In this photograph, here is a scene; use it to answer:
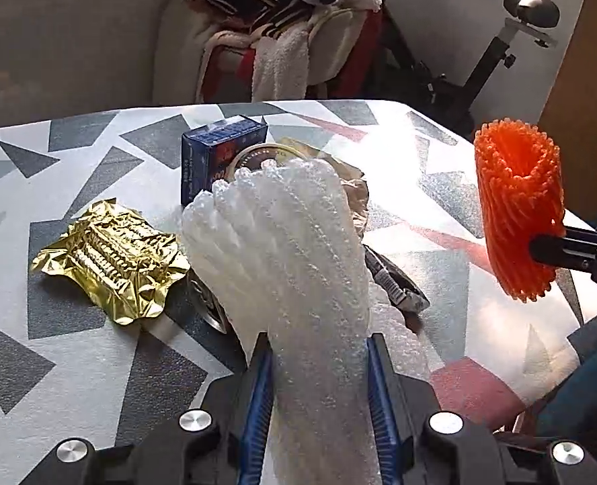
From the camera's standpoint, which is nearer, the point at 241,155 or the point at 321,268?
the point at 321,268

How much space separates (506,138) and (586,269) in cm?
9.1

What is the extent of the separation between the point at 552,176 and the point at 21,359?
14.14 inches

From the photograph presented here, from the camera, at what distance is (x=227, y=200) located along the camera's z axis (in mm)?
138

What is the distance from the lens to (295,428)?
127mm

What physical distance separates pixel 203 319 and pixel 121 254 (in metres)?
0.08

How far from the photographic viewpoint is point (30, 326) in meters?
0.26

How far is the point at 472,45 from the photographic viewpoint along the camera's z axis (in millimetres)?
1412

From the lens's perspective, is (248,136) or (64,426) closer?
(64,426)

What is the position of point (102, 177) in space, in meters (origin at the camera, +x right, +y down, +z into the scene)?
(-0.222, -0.073, 0.428)

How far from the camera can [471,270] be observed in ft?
1.31

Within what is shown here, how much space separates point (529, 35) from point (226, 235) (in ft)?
4.86

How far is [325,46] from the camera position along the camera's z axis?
1.06 m

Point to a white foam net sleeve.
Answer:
(294,302)

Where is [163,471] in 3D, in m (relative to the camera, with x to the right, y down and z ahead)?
(-0.025, 0.042, 0.065)

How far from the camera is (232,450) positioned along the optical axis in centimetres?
7.6

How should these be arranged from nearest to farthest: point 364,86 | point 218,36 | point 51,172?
point 51,172, point 218,36, point 364,86

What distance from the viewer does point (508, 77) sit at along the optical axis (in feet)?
4.17
